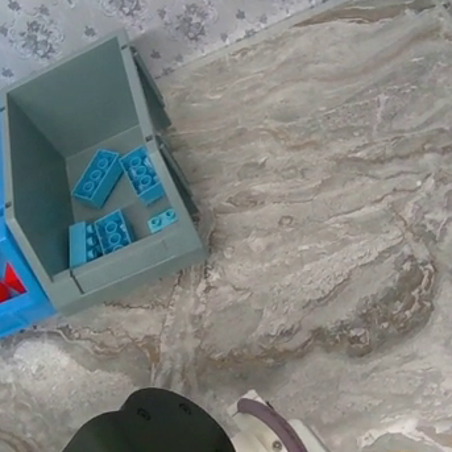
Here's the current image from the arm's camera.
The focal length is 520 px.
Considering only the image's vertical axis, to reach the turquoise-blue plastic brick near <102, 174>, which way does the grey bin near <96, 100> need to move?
down

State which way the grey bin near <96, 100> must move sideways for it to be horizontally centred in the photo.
right

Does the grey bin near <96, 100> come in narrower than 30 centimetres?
Yes

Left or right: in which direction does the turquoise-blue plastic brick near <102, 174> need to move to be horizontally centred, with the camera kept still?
right

